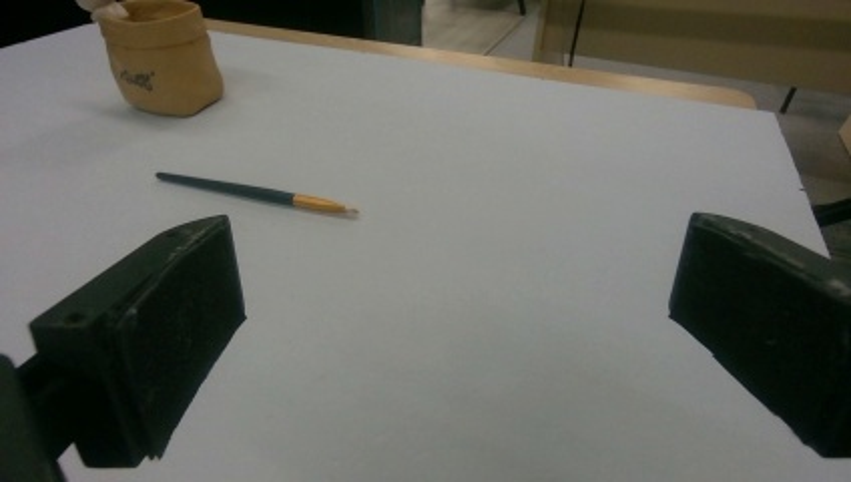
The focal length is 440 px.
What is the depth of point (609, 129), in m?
0.348
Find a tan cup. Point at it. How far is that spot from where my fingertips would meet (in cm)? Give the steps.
Where the fingertips would meet: pixel (459, 266), depth: about 11.2 cm
Tan cup: pixel (167, 75), depth: about 34.9 cm
Forward = object depth - fingertip depth = 34.9 - 11.2 = 23.7 cm
Right of the fingertips: about -21.6 cm
Down from the fingertips: about -14.0 cm
Distance = sqrt(forward^2 + right^2 + down^2) = sqrt(23.7^2 + (-21.6)^2 + (-14.0)^2) = 35.0 cm
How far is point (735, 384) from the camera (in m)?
0.178
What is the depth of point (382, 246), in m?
0.249
